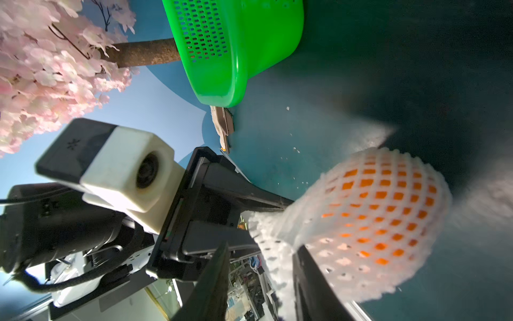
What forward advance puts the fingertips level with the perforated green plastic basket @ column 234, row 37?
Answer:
Close to 9.8 centimeters.
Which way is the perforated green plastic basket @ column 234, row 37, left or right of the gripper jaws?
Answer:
The perforated green plastic basket @ column 234, row 37? left.
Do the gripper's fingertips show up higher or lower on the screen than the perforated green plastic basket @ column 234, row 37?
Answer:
In the shot, the gripper's fingertips appear lower than the perforated green plastic basket @ column 234, row 37.
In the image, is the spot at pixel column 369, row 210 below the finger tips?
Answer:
No.
